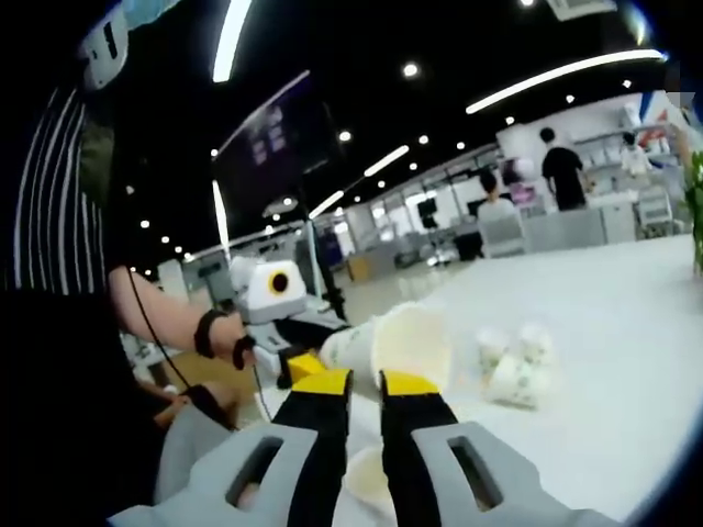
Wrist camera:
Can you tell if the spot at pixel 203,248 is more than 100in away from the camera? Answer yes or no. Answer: Yes.
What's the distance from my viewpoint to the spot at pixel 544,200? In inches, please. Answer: Close to 87.6in.
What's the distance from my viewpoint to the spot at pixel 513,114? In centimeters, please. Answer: It's about 324.0cm away.
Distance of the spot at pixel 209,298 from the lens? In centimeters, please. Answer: Depth: 545.3cm.
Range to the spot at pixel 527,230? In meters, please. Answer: 0.931m from the camera.
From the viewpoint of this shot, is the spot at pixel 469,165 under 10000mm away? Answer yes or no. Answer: Yes.
